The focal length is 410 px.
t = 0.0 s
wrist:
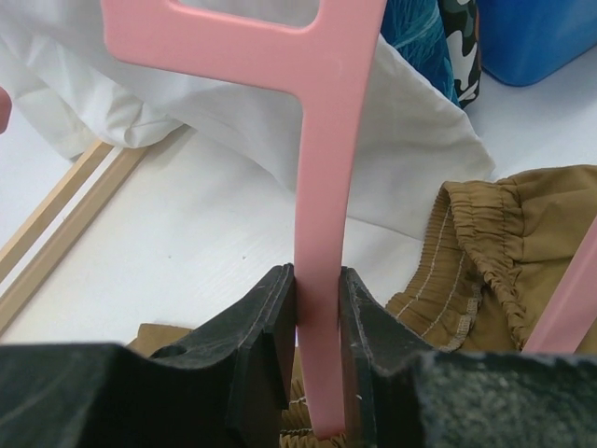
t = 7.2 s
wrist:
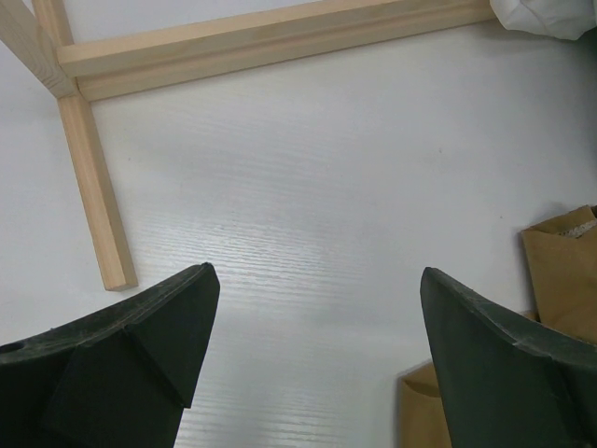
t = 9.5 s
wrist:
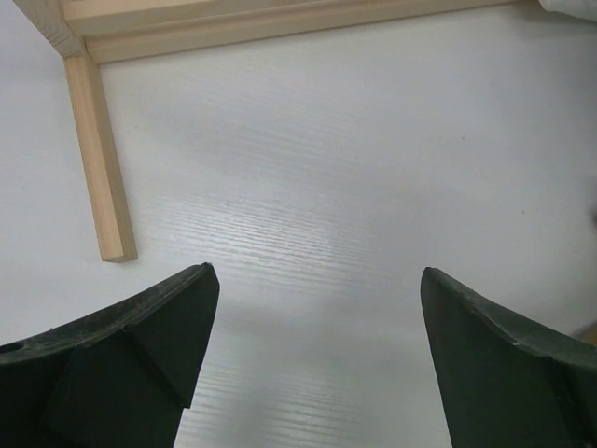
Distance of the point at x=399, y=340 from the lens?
25.8 cm.
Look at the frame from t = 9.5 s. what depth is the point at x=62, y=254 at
25.1 cm.
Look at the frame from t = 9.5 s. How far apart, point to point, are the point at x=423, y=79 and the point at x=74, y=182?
24.4 cm.
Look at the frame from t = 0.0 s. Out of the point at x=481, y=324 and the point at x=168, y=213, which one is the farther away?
The point at x=168, y=213.
